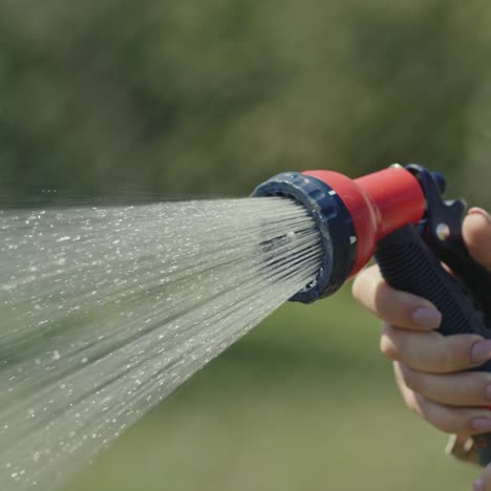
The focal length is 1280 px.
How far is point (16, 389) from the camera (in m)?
0.513
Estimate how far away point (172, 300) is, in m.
0.533
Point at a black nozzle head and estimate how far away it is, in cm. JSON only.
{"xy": [326, 226], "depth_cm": 50.9}
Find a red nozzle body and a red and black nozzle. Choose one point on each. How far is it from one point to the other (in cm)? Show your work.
Red nozzle body: at (377, 205), depth ≈ 55.0 cm
Red and black nozzle: at (351, 215), depth ≈ 51.8 cm
Difference in the image plane ≈ 1.4 cm
Depth difference = 55.0 - 51.8 = 3.2 cm
Distance = √(difference in the image plane² + depth difference²) = √(1.4² + 3.2²) = 3.5 cm
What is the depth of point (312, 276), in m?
0.516
